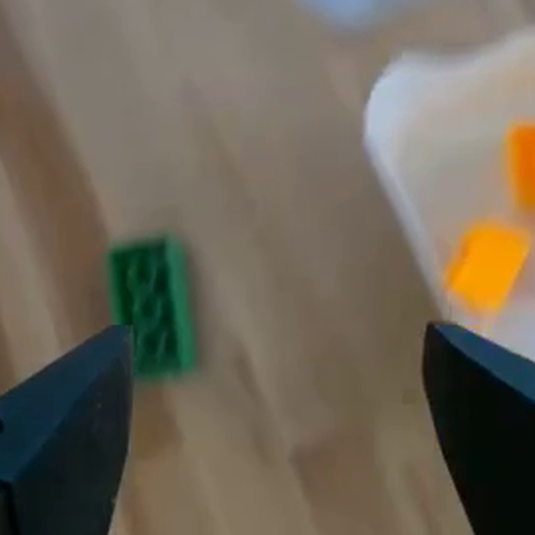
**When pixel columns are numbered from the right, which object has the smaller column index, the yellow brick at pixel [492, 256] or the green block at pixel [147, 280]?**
the yellow brick

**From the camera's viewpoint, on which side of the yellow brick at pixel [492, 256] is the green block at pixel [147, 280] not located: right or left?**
right

